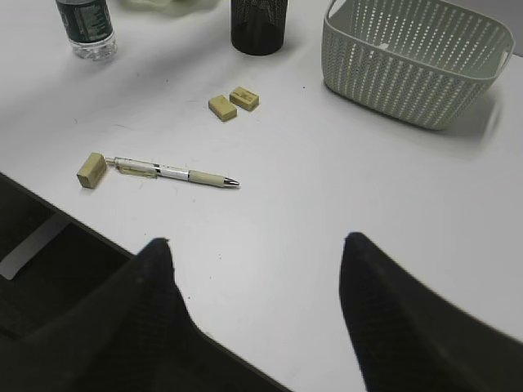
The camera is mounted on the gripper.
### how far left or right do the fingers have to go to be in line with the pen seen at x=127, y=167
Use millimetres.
left: 135 mm

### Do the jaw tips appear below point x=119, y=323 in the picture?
no

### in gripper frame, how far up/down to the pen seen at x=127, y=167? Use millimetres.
down: 91 mm

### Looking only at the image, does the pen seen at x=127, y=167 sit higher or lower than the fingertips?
higher

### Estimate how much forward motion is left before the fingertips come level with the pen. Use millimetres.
~301 mm

